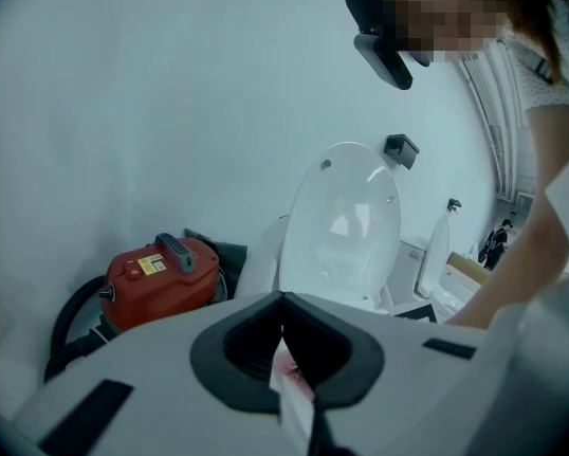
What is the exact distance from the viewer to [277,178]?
24.42 inches

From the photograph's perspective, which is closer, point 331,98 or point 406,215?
point 331,98

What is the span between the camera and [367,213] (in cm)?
39.0

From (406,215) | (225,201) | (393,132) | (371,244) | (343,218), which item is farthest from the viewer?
(406,215)

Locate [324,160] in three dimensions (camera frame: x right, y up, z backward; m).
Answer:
(0.081, 0.136, -0.303)

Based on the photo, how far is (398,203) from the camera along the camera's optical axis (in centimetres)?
41.8

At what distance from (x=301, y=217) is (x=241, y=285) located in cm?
21.2

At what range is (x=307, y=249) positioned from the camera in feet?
1.043

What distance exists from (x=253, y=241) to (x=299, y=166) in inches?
14.78

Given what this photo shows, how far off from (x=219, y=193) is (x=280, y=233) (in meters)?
0.380

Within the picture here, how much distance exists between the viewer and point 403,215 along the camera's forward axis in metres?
0.922

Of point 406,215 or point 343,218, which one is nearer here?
point 343,218

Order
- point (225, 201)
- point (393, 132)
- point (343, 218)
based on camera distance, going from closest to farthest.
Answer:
1. point (343, 218)
2. point (225, 201)
3. point (393, 132)

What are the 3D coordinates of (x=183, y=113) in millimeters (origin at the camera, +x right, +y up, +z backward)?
(-362, 405, -432)

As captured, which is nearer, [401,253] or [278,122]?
[278,122]

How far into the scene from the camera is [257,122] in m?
0.521

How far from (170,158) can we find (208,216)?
0.872ft

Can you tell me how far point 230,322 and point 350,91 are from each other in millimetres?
891

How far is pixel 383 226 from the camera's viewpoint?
41.7 centimetres

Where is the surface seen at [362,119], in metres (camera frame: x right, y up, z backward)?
(0.375, 0.512, -0.623)

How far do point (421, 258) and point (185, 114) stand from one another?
1207 millimetres

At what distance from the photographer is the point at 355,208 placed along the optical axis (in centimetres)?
37.1

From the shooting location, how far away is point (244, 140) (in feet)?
1.751
